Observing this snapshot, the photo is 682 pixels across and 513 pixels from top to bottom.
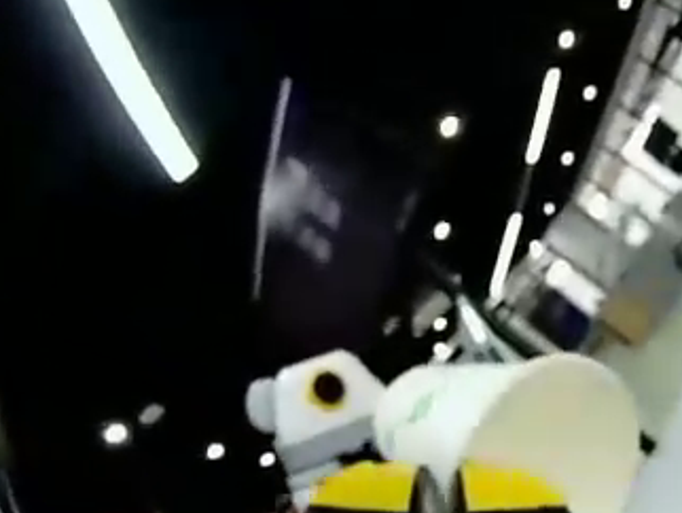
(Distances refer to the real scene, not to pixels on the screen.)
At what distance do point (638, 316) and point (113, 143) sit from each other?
5.411 meters

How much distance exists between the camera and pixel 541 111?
4275 millimetres

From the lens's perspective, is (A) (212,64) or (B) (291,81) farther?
(A) (212,64)

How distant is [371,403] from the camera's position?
27.0 cm

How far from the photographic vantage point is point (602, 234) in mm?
5356

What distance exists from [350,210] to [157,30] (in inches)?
68.97

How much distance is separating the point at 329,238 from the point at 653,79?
6065mm

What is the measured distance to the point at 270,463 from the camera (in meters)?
4.821

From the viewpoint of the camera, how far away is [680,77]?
4287 millimetres

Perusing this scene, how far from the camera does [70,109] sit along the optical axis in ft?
5.828

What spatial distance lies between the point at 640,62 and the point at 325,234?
611.9 cm

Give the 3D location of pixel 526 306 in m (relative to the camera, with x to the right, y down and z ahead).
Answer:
(2.682, 0.734, 6.126)

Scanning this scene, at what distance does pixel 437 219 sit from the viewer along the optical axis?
15.428 ft

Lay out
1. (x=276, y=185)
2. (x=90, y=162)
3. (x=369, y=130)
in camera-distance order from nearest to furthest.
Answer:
1. (x=369, y=130)
2. (x=276, y=185)
3. (x=90, y=162)

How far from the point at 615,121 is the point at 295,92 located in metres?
6.044

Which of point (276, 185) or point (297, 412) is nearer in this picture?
point (297, 412)

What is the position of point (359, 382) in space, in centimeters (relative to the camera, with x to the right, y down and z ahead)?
(1.0, 7.9, 27.6)

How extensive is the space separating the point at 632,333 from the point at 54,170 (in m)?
5.715

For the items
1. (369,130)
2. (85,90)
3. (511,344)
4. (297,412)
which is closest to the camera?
(297,412)

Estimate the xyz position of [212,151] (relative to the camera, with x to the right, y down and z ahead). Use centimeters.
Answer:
(-76.0, -59.8, 249.6)

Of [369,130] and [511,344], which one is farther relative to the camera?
[511,344]

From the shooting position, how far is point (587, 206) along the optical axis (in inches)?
224.38

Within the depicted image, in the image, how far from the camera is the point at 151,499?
367.1 cm
